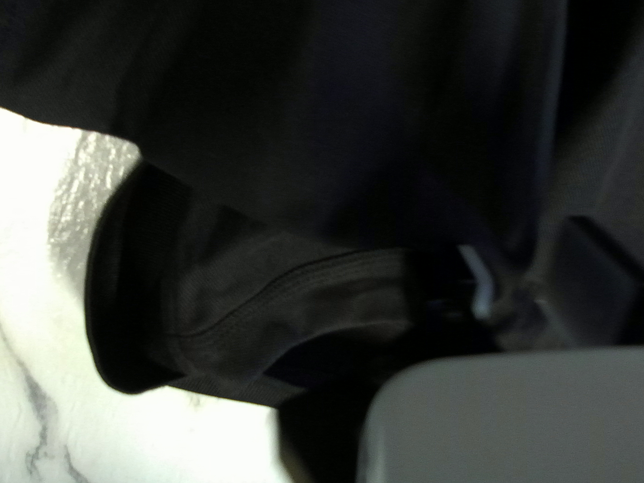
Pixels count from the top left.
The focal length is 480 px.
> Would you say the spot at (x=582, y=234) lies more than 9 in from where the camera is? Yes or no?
no
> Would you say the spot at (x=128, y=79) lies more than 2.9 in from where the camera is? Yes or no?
yes
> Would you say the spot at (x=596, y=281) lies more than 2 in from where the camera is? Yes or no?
yes
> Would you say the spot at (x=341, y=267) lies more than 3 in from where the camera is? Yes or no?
yes
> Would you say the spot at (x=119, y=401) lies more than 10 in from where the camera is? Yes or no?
no
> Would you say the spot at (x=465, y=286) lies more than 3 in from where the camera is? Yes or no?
yes
